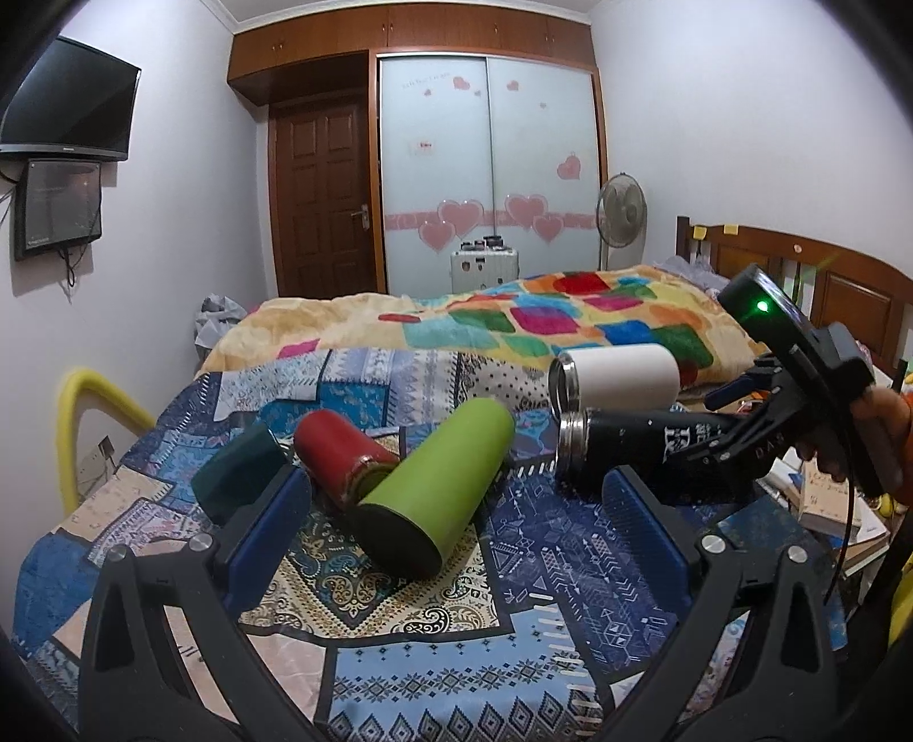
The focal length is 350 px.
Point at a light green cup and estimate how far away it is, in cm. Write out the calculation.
Position in the image: (440, 480)
Edge pixels: (410, 454), (471, 517)
Size in the image = √((471 - 410)² + (517 - 454)²) = 88 px
Physical size ≈ 5.9 cm
Depth = focal length · physical size / size in the image = 350 · 5.9 / 88 = 23.5 cm
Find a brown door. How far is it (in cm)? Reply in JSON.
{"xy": [323, 200], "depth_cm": 238.6}
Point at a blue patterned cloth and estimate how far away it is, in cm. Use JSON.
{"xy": [571, 565], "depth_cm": 19.7}
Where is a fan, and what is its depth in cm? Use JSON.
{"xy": [621, 212], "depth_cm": 161.6}
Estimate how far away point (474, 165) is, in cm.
193.0
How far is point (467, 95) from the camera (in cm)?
173.0
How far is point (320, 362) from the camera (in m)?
0.582
